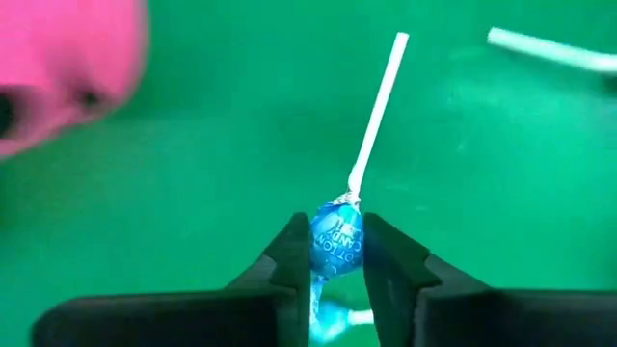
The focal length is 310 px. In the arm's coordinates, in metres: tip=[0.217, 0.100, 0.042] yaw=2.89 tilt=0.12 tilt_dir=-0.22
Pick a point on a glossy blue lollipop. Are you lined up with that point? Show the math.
Glossy blue lollipop: pixel (336, 239)
Spot straight below the gripper: (344, 227)
Gap right in the picture: about -0.002 m
Gap up in the picture: about 0.007 m, ignoring height (the point only appears below the landing spot because of the viewpoint)
Picture right, in the arm's axes = (cos(yaw), sin(yaw)) = (cos(2.89), sin(2.89)) = (-0.969, 0.249)
Picture up, in the arm's axes = (-sin(yaw), cos(yaw)) = (-0.249, -0.969)
Move = gap right * picture right + gap up * picture up = -0.002 * (-0.969, 0.249) + 0.007 * (-0.249, -0.969) = (0.000, -0.007) m
New position = tip + move = (0.217, 0.100) + (0.000, -0.007) = (0.217, 0.093) m
Length of the move = sqrt(0.000^2 + (-0.007)^2) = 0.007 m
Lined up (within 0.02 m)? 0.007 < 0.02, so yes
